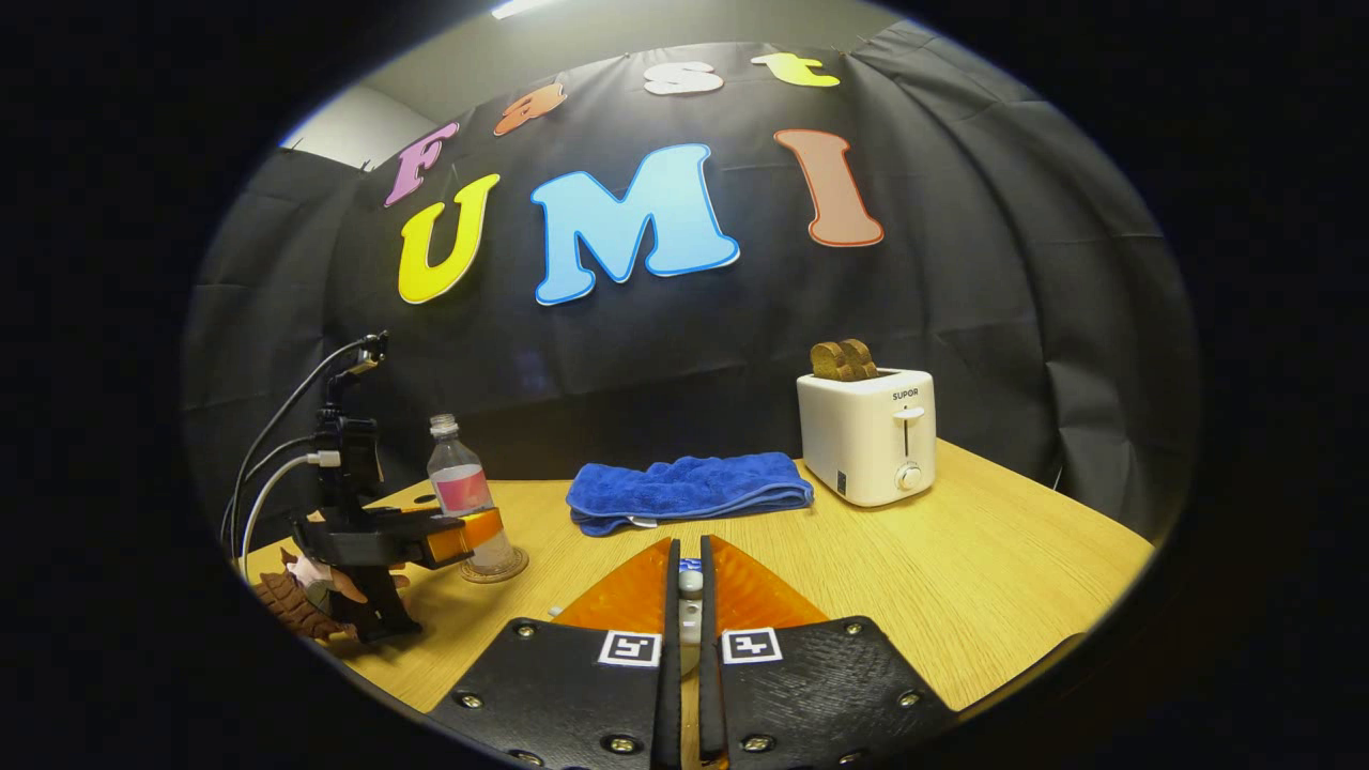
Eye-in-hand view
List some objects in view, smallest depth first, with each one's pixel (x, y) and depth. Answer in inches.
- clear plastic bottle: [457, 475]; 10.3 in
- white toaster: [872, 442]; 12.8 in
- blue towel: [601, 499]; 16.7 in
- blue letter M: [667, 189]; 21.1 in
- yellow letter U: [418, 282]; 22.0 in

